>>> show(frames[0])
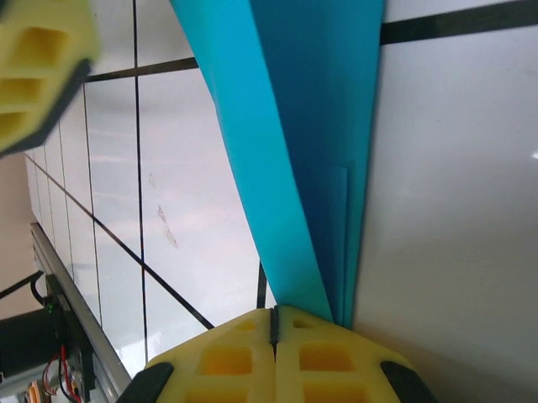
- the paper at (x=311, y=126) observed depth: 69 mm
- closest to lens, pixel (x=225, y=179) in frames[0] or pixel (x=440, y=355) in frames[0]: pixel (x=440, y=355) in frames[0]
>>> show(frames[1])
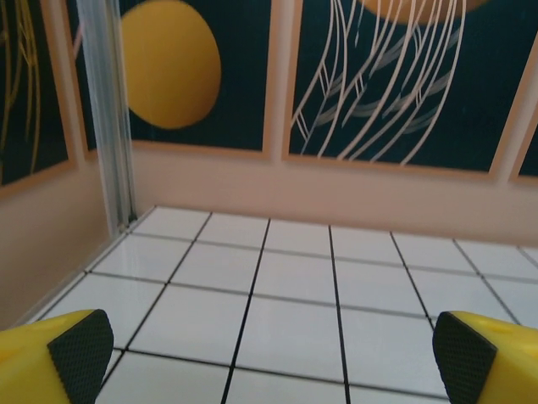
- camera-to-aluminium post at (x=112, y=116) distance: 498 mm
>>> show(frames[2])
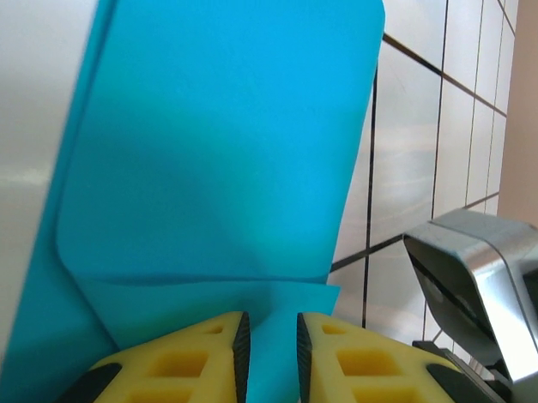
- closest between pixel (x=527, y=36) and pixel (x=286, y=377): pixel (x=286, y=377)
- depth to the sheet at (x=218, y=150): 87 mm
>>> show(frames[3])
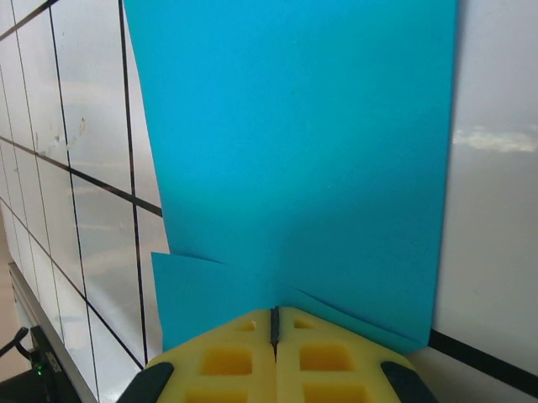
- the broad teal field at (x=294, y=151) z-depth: 81 mm
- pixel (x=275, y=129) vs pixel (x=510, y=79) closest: pixel (x=510, y=79)
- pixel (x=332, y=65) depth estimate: 70 mm
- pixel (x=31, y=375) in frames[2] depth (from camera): 62 mm
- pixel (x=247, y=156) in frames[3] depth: 92 mm
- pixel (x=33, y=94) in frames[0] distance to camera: 73 mm
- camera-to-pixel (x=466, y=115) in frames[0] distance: 56 mm
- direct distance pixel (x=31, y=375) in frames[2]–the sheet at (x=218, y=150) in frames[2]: 60 mm
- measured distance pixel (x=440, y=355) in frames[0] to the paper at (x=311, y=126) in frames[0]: 53 mm
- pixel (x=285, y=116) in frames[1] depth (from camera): 506 mm
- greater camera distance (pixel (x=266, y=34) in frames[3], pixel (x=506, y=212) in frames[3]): pixel (x=266, y=34) in frames[3]
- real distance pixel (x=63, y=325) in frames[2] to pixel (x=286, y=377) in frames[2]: 77 mm
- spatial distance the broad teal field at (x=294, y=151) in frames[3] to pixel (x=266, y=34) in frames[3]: 29 mm
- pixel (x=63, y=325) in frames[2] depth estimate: 64 mm
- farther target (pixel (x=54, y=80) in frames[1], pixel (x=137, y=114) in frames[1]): pixel (x=137, y=114) in frames[1]
